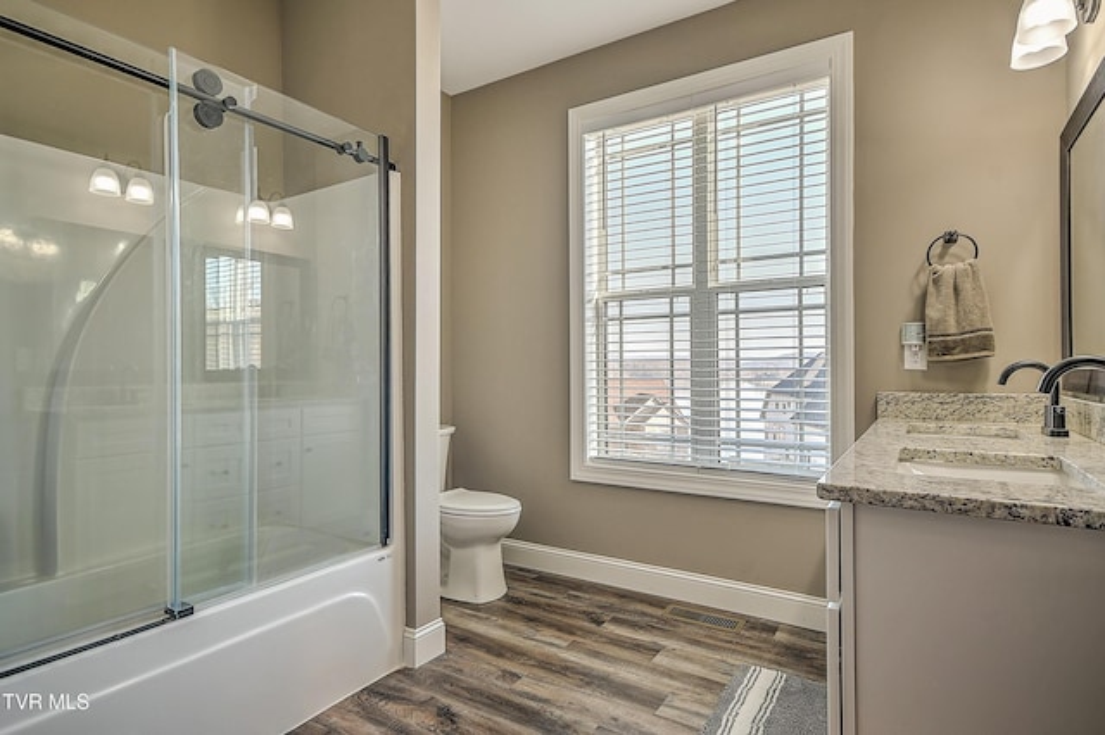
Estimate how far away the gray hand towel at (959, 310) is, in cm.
225.6
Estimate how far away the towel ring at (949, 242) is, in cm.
233.6
